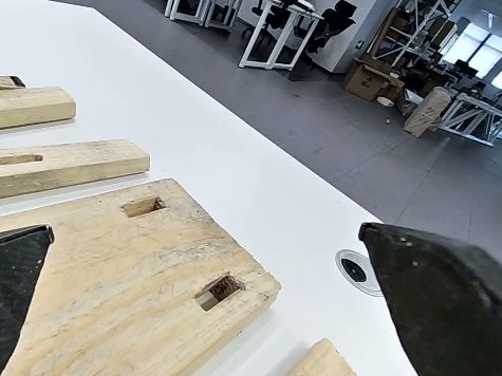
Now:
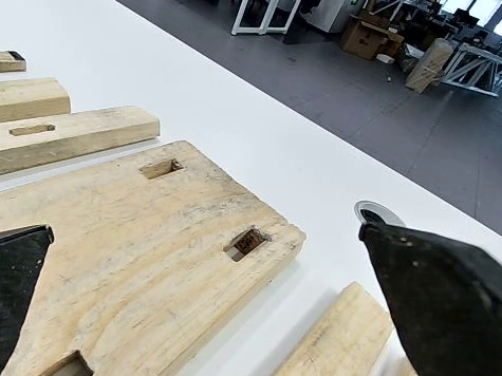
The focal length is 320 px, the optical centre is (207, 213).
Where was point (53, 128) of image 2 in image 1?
[41, 158]
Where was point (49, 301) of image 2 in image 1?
hidden
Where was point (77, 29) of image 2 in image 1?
[83, 57]
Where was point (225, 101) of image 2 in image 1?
[219, 139]
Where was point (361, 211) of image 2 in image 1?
[342, 261]
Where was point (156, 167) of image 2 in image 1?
[139, 205]
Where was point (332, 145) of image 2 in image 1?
[320, 190]
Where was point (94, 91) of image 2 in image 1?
[90, 121]
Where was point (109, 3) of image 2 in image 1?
[118, 34]
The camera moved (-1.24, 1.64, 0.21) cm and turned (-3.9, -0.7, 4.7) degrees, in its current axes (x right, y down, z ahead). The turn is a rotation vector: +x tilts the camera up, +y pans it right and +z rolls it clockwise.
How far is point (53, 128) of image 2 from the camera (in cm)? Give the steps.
Same point in image 1: (41, 158)
Lens distortion: small
Without the rotation = (41, 158) rotated by (3.9, 0.7, -4.7) degrees = (39, 150)
Disparity in y = 150 - 128 = 22 px
Pixels from centre = 150 - 213 = -63 px
Depth = (focal length * move down - pixels from centre * move ahead) / disparity = (320 * 1.64 - (-63) * 0.21) / 22 = (524.8 - (-13.23)) / 22 = 538.03 / 22 = 24.5 cm
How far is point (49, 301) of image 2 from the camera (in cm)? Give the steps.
Same point in image 1: hidden, so can't triangulate
Estimated depth: about 14.9 cm
